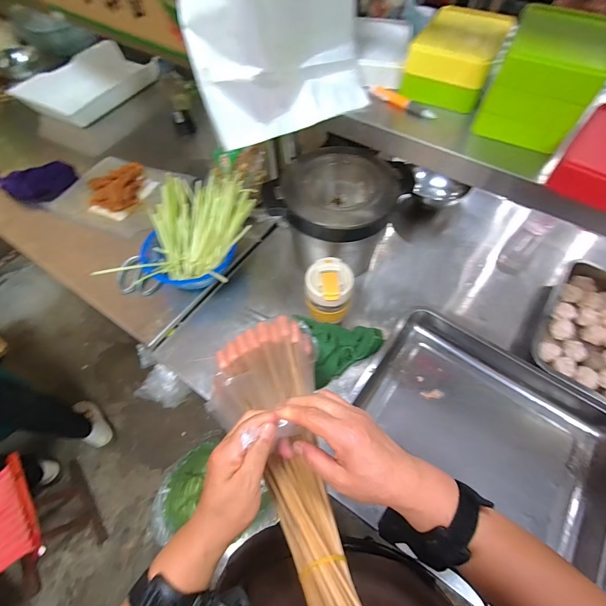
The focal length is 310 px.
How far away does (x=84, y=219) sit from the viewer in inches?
30.44

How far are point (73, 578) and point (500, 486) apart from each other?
1.36 meters

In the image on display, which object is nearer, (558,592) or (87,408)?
(558,592)

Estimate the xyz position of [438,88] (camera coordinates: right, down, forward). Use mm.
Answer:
(207, -325, 477)

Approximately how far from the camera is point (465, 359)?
56.6 cm

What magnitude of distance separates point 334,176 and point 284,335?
1.092 ft

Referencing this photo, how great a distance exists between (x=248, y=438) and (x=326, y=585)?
133 millimetres

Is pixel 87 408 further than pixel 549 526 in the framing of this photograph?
Yes

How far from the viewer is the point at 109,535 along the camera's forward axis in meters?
1.09

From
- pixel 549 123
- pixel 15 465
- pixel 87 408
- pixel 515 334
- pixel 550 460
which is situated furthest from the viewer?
pixel 87 408

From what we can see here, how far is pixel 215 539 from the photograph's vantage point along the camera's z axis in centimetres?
26.9

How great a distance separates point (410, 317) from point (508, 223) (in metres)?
0.37

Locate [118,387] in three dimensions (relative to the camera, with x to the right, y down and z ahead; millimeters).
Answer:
(-793, 369, 1375)

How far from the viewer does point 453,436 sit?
52.5cm

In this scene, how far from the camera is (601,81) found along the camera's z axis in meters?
0.35

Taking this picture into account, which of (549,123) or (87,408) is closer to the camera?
(549,123)

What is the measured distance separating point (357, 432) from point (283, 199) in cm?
40.8

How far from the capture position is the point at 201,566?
263 mm

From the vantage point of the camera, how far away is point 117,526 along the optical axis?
1.10 meters

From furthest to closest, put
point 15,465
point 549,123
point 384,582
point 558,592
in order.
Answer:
point 15,465 > point 549,123 > point 384,582 > point 558,592

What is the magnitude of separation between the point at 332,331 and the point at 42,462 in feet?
4.18

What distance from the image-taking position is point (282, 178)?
0.57 meters

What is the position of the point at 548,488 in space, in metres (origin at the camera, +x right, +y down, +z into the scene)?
(0.388, 0.293, 0.476)
